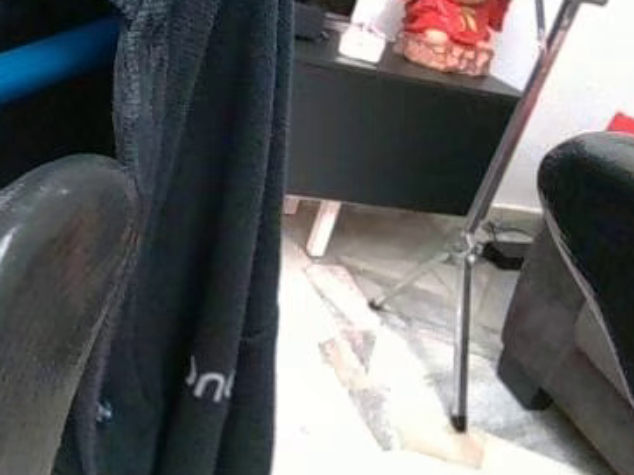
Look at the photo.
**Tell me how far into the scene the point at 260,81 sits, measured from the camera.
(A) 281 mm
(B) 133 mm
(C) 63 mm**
(B) 133 mm

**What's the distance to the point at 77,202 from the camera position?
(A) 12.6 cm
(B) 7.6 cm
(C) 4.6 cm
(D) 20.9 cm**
(B) 7.6 cm

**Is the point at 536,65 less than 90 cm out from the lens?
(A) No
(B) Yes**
(A) No

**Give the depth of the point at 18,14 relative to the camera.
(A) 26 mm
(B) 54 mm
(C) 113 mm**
(C) 113 mm

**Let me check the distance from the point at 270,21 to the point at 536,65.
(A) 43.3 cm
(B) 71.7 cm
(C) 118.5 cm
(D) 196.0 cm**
(C) 118.5 cm

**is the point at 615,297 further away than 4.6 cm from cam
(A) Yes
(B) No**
(A) Yes

